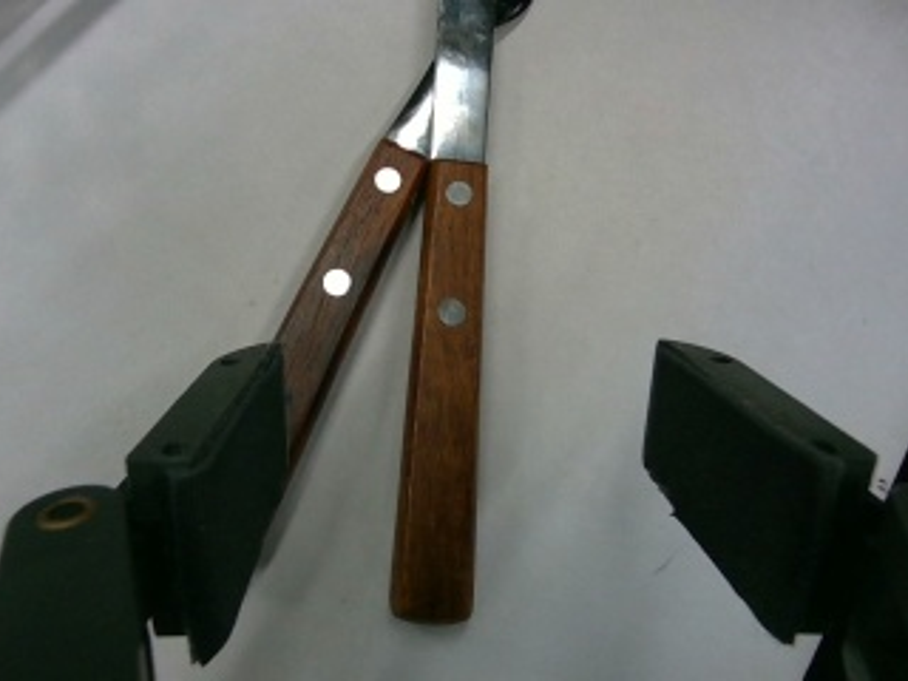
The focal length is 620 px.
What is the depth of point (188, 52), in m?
0.152
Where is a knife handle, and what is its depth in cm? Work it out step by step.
Location: (438, 480)
Edge pixels: (431, 623), (450, 163)
Span in pixels = √((450 − 431)² + (623 − 163)²) = 460 px
Real span ≈ 9.8 cm
Distance from the camera = focal length × real span ÷ span in pixels = 620 × 9.8 ÷ 460 = 13.2 cm
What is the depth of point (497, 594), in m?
0.128
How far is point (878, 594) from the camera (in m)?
0.061
